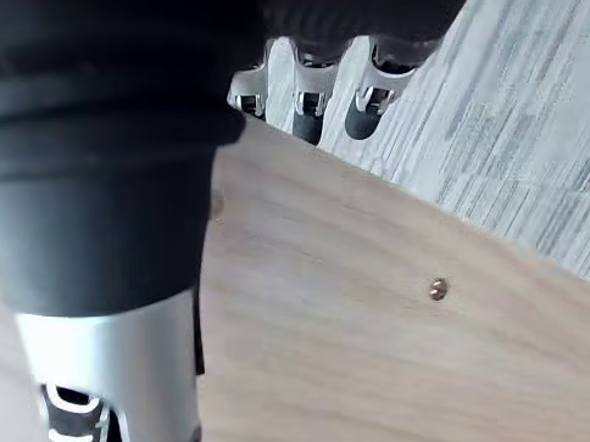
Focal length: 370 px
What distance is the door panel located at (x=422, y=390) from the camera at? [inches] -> 6.8 inches
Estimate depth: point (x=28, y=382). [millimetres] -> 106 millimetres
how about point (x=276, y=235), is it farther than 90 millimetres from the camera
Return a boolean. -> true
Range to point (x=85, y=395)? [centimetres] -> 5.7 centimetres
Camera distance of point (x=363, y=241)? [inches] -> 6.2 inches
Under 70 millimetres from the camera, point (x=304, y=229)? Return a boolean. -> false
